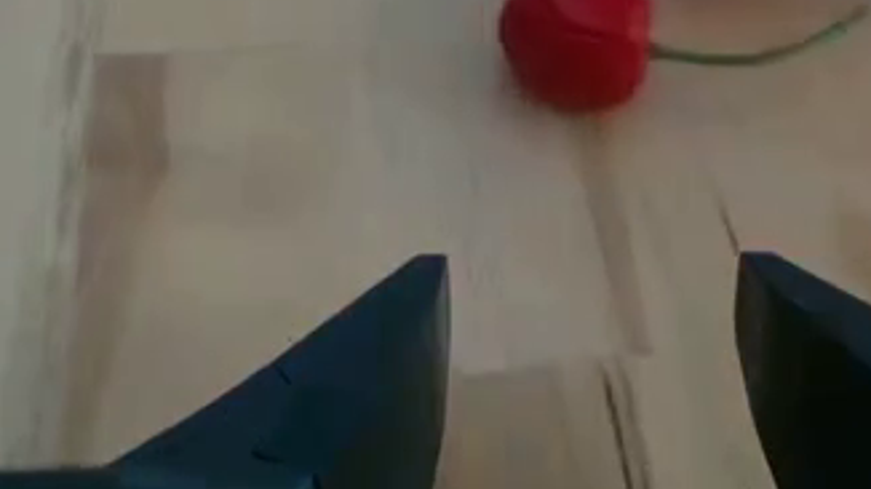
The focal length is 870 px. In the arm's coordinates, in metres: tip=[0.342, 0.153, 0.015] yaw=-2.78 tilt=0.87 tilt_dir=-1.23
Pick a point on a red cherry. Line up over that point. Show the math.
Red cherry: pixel (578, 36)
Going straight down, the gripper lands at: (581, 359)
Gap right in the picture ≈ 0.000 m
Gap up in the picture ≈ 0.048 m
Picture right, in the arm's axes = (cos(yaw), sin(yaw)) = (cos(-2.78), sin(-2.78)) = (-0.935, -0.354)
Picture up, in the arm's axes = (-sin(yaw), cos(yaw)) = (0.354, -0.935)
Move = gap right × picture right + gap up × picture up = 0.000 × (-0.935, -0.354) + 0.048 × (0.354, -0.935) = (0.017, -0.045) m
Target = tip + move = (0.342, 0.153) + (0.017, -0.045) = (0.359, 0.108) m
Length of the move = √(0.017² + (-0.045)²) = 0.048 m
Already lined up (within 0.02 m)? 0.048 ≥ 0.02, so no
